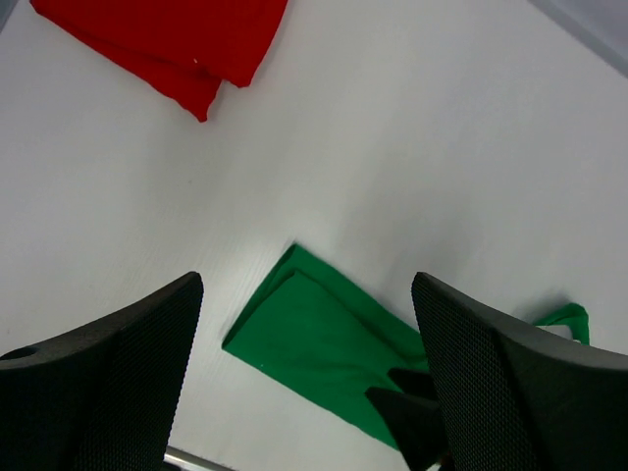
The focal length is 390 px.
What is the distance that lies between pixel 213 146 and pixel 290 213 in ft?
0.379

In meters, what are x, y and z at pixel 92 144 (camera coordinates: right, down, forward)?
(-0.239, -0.100, 0.411)

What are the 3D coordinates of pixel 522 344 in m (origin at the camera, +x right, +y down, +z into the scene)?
(0.044, 0.023, 0.080)

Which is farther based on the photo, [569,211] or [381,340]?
[569,211]

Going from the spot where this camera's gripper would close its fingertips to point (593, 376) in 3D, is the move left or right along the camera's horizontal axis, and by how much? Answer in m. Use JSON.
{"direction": "right", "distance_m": 0.045}

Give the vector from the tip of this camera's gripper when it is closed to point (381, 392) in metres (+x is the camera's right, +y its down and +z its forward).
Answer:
(0.065, 0.124, 0.206)

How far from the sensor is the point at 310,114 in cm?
45.0

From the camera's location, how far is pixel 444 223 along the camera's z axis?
49.1 cm

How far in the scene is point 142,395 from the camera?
0.098 meters

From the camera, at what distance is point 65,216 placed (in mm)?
413

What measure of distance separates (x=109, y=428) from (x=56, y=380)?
24mm

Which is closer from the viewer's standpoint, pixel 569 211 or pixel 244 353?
pixel 244 353

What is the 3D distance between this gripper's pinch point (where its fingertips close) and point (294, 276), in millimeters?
307

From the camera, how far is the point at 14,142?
0.398 metres

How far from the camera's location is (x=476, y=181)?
494 mm

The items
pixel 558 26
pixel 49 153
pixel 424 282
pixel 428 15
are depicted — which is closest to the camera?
pixel 424 282

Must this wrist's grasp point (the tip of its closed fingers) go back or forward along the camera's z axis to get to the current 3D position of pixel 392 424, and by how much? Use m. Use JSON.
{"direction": "forward", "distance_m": 0.194}

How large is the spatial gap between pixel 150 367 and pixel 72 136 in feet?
1.311

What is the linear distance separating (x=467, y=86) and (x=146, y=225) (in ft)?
1.385

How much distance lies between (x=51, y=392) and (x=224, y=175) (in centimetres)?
39.2

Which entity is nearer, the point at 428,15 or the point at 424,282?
the point at 424,282

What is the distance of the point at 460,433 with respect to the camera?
10.7 centimetres

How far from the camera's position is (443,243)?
0.493 meters

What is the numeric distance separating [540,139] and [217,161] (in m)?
0.417

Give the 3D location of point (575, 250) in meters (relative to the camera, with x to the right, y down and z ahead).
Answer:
(0.362, 0.018, 0.530)

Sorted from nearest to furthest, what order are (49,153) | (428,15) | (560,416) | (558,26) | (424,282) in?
(560,416) < (424,282) < (49,153) < (428,15) < (558,26)

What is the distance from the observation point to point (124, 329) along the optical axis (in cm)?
9.1
